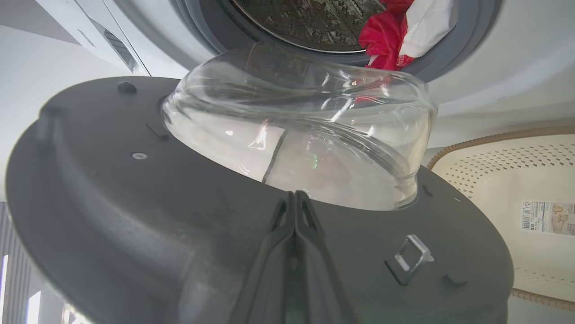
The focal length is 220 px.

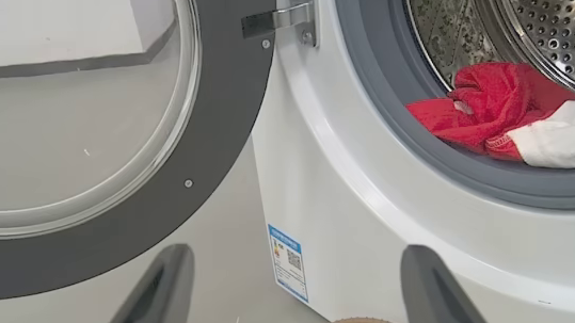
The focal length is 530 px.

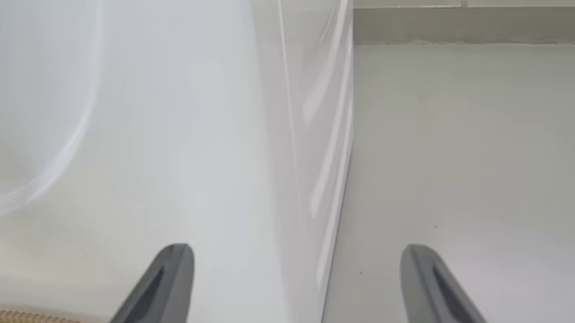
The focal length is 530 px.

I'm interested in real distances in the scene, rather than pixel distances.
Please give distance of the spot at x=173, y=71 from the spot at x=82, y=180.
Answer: About 105 mm.
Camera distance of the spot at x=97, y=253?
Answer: Maybe 345 mm.
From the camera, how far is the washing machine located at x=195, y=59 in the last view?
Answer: 237 mm.
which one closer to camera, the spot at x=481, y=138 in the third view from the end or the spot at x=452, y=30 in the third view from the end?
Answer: The spot at x=452, y=30 in the third view from the end is closer.
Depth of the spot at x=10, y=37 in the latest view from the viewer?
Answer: 272 mm from the camera.
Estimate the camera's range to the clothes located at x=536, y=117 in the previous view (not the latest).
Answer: 433 mm from the camera.
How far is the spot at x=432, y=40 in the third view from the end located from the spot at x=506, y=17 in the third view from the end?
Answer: About 88 mm apart.
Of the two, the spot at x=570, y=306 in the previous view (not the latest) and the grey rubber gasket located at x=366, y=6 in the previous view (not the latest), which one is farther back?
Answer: The grey rubber gasket located at x=366, y=6 in the previous view (not the latest) is farther.
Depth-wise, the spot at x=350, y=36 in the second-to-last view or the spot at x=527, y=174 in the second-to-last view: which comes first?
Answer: the spot at x=527, y=174 in the second-to-last view
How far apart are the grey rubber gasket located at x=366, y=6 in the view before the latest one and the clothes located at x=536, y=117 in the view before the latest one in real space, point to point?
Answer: ~169 mm
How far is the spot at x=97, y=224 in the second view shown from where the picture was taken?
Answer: It's about 446 mm away.
